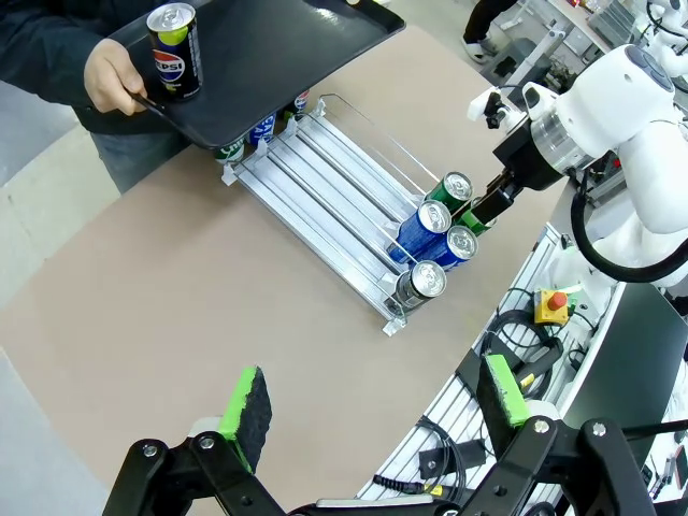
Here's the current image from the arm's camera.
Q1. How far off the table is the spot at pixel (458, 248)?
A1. 14.0 centimetres

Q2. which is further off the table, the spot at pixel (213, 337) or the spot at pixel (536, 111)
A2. the spot at pixel (536, 111)

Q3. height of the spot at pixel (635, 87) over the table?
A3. 45.3 centimetres

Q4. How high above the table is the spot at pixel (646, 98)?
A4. 45.3 centimetres

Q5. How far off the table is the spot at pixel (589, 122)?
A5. 38.4 centimetres

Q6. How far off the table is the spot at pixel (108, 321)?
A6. 0.0 centimetres

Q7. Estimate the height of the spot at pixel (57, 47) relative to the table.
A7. 24.2 centimetres

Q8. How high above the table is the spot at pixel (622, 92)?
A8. 43.6 centimetres

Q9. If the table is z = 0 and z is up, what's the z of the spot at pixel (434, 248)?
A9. 10.2 centimetres

